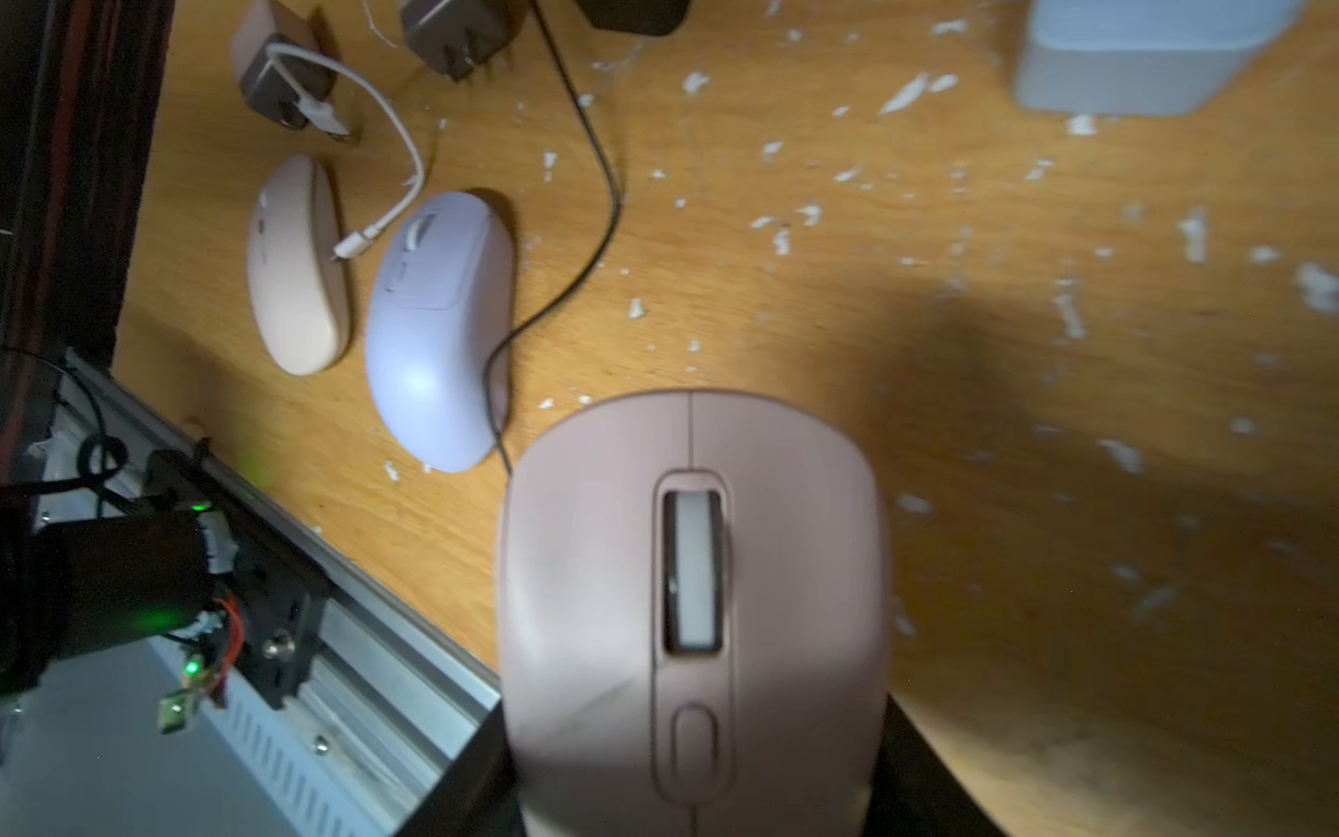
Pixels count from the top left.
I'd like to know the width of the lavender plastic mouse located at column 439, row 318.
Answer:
5.1 cm
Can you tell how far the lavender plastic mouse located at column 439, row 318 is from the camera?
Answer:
17.7 cm
